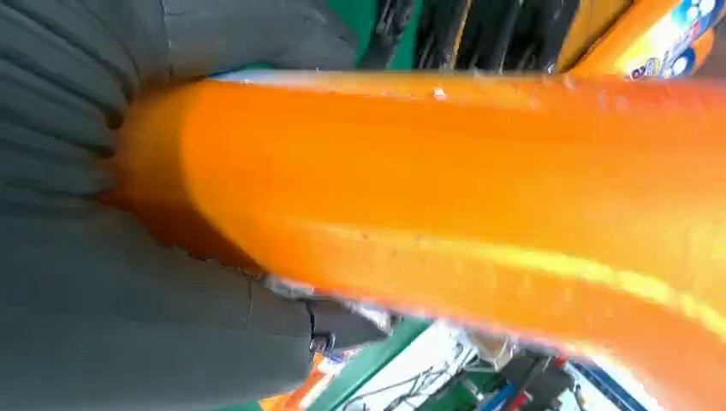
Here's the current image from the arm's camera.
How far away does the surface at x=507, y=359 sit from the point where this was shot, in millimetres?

about 798 mm

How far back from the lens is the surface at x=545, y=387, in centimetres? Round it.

about 130 cm

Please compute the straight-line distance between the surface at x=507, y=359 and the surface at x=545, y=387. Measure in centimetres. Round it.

about 68 cm

